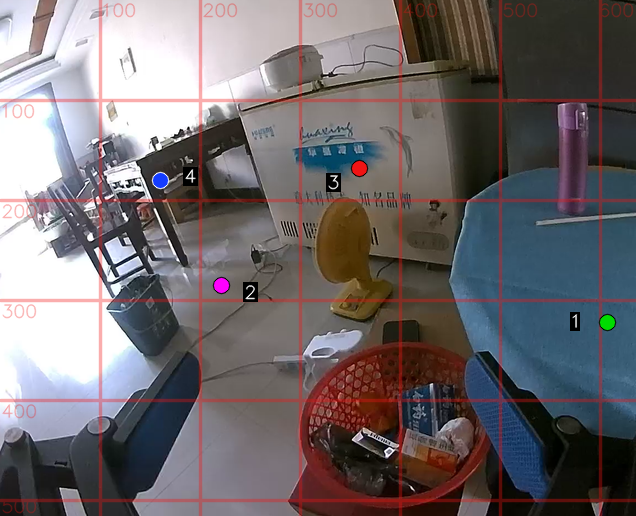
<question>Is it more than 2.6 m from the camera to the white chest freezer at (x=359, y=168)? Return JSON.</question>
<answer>{"value": false}</answer>
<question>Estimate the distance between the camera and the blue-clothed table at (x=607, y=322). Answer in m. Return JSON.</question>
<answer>{"value_m": 0.30}</answer>
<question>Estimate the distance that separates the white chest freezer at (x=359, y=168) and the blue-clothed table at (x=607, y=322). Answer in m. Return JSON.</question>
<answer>{"value_m": 1.20}</answer>
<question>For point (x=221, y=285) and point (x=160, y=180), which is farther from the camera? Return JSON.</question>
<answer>{"value": "point (x=160, y=180)"}</answer>
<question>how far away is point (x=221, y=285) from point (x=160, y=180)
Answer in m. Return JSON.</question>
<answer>{"value_m": 1.00}</answer>
